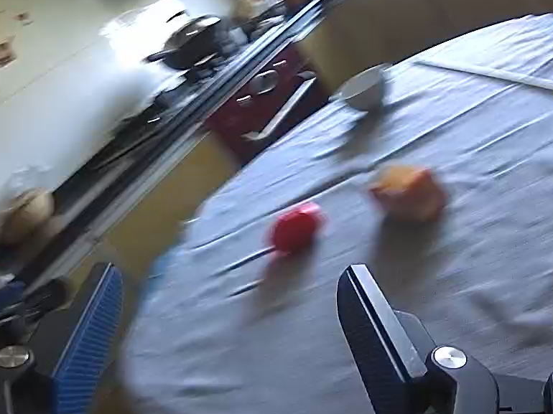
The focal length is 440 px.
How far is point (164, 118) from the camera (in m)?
1.228
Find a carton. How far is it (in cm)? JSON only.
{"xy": [410, 191], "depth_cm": 41.4}
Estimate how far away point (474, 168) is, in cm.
43.9
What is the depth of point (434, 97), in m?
0.661
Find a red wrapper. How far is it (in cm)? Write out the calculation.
Position in the image: (296, 228)
Edges: (269, 245), (321, 215)
Size in the image = √((321 − 269)² + (245 − 215)²) = 60 px
True size ≈ 7.7 cm
Distance = focal length × true size / size in the image = 440 × 7.7 / 60 = 56.5 cm
